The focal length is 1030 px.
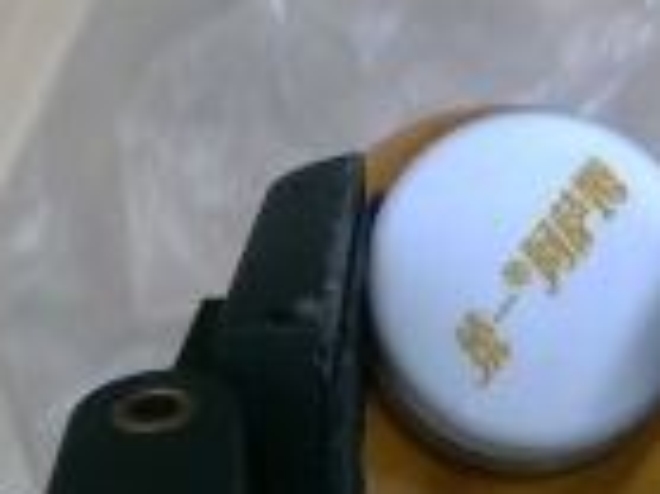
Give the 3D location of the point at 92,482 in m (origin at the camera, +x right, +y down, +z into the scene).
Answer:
(-0.014, 0.014, 0.065)

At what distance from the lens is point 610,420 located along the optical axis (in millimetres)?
88

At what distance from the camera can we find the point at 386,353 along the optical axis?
90 millimetres

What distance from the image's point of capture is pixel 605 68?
11.28 inches

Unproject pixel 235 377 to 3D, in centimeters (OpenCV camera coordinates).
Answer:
(-0.7, 0.9, 7.6)

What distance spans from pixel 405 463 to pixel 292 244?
0.03 meters

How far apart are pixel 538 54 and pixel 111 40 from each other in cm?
12.7

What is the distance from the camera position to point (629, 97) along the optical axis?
0.28 meters

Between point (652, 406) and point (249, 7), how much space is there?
9.45 inches

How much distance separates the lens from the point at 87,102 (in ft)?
1.01

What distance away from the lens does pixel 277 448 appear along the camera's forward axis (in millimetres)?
77

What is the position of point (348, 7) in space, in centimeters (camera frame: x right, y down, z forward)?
(0.6, -7.1, 30.3)

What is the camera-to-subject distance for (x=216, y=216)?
293 mm

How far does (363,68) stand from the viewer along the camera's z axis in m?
0.30

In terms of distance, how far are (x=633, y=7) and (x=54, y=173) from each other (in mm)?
174

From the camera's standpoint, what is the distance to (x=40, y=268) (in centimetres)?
29.7
